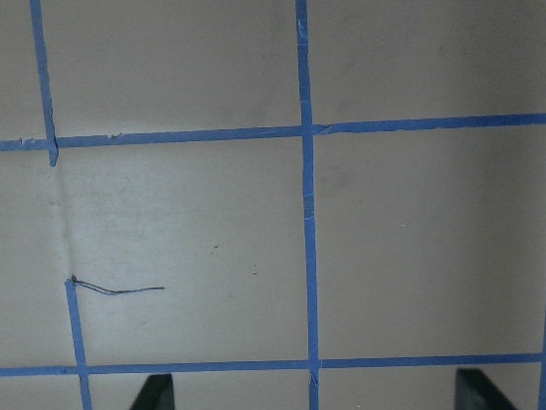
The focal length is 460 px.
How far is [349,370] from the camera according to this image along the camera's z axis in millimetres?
478

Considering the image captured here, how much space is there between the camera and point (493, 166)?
435mm

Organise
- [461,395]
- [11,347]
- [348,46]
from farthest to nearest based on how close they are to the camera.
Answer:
[11,347], [348,46], [461,395]

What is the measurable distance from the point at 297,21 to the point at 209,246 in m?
0.227

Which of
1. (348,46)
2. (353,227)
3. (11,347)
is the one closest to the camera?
(348,46)

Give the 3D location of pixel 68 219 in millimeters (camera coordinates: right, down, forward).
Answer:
(-204, 14, 462)

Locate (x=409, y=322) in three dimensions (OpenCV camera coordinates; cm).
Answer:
(13.8, 12.0, 46.6)

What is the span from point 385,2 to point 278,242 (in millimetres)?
240

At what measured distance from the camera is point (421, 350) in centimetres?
47.1

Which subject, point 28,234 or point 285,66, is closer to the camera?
point 285,66

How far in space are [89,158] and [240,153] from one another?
147mm

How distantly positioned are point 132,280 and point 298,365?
193 mm

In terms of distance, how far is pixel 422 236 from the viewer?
1.476 feet

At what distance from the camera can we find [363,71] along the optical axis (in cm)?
42.5

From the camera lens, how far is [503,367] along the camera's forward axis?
0.471m

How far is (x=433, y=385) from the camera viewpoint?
477 mm

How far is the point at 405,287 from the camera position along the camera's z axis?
0.460 meters

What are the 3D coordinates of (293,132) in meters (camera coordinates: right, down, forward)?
(0.020, -0.068, 0.438)

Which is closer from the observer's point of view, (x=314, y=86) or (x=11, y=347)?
(x=314, y=86)

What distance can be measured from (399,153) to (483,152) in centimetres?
7.9

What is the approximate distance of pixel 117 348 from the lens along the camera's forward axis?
485 millimetres

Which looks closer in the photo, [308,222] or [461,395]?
[461,395]

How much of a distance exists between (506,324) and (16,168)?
20.14 inches
